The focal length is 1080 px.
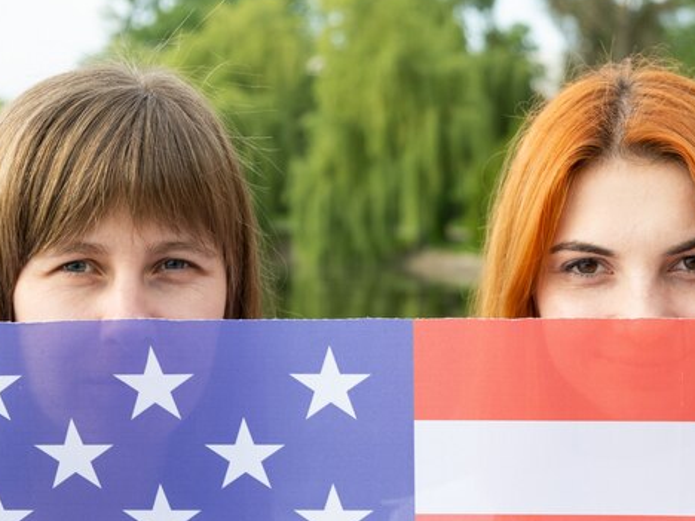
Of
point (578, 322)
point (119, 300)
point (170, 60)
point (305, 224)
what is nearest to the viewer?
point (578, 322)

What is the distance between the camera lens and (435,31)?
19.2 meters

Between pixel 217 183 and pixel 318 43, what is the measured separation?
1789cm

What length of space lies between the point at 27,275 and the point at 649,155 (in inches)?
45.7

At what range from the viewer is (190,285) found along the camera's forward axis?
6.33 ft

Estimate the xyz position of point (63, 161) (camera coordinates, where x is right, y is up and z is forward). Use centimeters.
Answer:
(-52, 18, 198)

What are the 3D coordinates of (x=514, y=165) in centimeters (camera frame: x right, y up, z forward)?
(36, 20, 231)

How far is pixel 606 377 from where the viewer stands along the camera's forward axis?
1.42 meters

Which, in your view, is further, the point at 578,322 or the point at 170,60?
the point at 170,60

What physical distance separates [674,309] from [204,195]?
0.88 meters

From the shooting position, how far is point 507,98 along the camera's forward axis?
19.1m

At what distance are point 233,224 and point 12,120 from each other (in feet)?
1.54

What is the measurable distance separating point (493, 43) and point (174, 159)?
19.1 meters

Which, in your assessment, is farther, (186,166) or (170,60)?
(170,60)

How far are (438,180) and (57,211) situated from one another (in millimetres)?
16678

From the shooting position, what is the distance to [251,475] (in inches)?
57.8

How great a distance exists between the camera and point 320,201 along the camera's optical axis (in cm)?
1835

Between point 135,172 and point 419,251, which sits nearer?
point 135,172

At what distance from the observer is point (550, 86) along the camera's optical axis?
19659 mm

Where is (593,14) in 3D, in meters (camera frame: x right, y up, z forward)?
(6.16, 6.18, 26.90)

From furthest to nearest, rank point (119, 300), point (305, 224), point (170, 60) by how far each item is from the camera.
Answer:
point (305, 224) → point (170, 60) → point (119, 300)

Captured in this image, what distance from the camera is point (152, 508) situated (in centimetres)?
149

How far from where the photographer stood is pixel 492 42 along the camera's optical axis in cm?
2048
